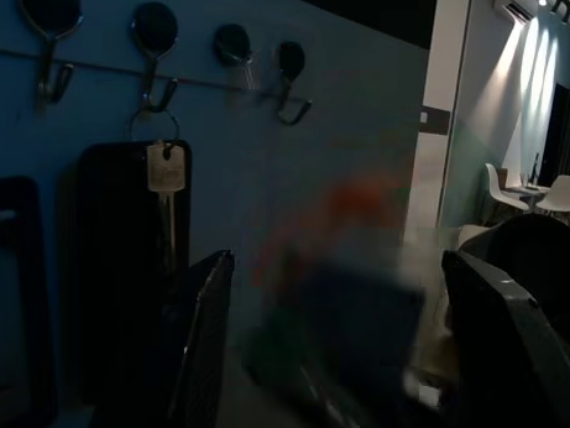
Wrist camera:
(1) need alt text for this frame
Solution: A dim wrist-camera view of a key hanging from a hook on a wall, with a white chair in the background.
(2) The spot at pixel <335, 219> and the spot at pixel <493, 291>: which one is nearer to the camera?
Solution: That would be the spot at pixel <493, 291>.
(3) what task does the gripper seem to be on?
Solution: Probably hanging up or taking down an item at the hooks
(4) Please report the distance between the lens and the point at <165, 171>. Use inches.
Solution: I'd say 8.3 inches.
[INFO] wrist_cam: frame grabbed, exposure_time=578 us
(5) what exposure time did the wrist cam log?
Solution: 578 us
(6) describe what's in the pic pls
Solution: A dark scene with a row of hooks on a bluish surface, a key hanging in front of a black rectangular item, a blurry orange and dark blue shape between the gripper fingers, and white chairs in the background.
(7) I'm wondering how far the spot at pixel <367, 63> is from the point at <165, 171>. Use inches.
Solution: Around 6.9 inches.
